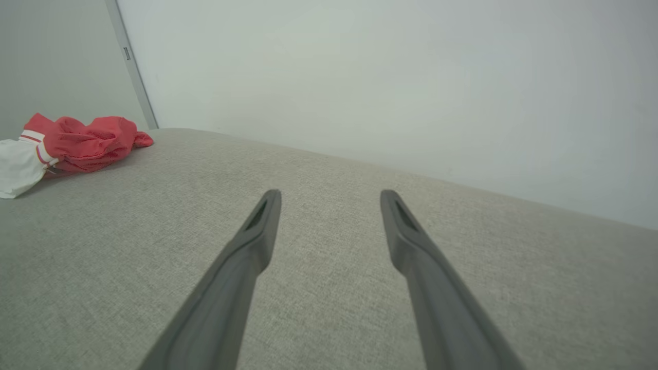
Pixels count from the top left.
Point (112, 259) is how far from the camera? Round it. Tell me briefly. The range from the camera to point (112, 259) is 20 centimetres.
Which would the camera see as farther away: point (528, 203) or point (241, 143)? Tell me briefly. Depth comparison of point (528, 203) and point (241, 143): the farther is point (241, 143).
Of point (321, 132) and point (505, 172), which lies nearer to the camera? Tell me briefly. Comparing point (321, 132) with point (505, 172), the nearer to the camera is point (505, 172).
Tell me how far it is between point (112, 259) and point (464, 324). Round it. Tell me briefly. The 3D distance between point (112, 259) and point (464, 324) comes to 26 centimetres.
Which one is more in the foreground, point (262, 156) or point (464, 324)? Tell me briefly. Looking at point (262, 156) and point (464, 324), the camera sits closer to point (464, 324).
